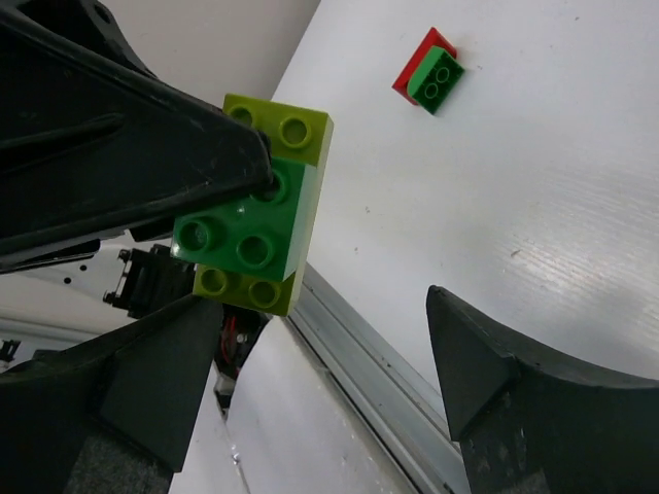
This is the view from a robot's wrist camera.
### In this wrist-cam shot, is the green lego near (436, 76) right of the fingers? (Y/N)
Y

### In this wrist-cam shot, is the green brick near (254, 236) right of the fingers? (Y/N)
N

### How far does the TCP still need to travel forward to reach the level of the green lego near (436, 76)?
26.0 cm

